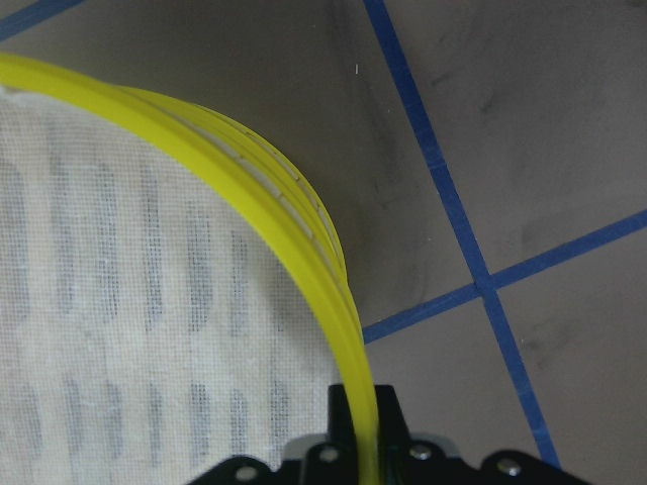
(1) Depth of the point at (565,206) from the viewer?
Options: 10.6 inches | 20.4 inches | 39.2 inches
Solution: 10.6 inches
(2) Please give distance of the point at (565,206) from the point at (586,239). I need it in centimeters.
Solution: 2.4 centimeters.
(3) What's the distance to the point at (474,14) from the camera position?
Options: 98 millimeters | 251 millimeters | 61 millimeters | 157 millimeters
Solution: 251 millimeters
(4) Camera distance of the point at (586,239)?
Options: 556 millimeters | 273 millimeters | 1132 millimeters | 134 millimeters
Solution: 273 millimeters
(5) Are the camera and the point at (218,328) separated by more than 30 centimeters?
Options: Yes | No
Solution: No
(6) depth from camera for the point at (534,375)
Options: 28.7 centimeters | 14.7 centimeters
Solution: 28.7 centimeters
